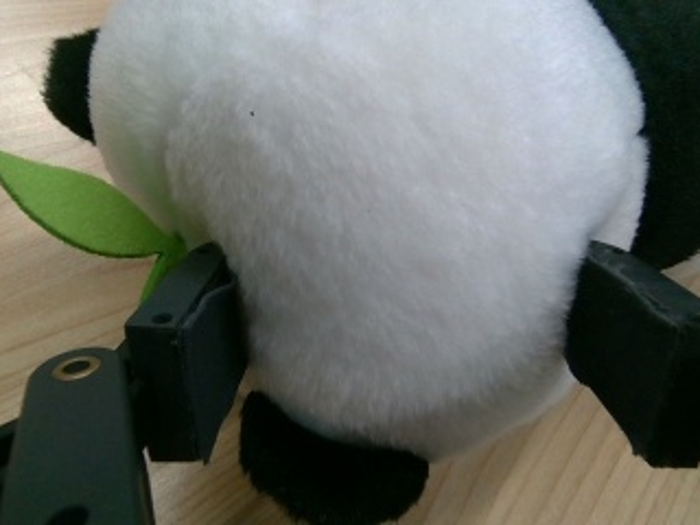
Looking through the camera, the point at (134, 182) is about 10.3 centimetres away.
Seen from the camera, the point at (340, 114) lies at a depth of 7.9 centimetres.
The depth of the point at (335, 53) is 7.9 centimetres.
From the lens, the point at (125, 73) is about 9.3 centimetres away.
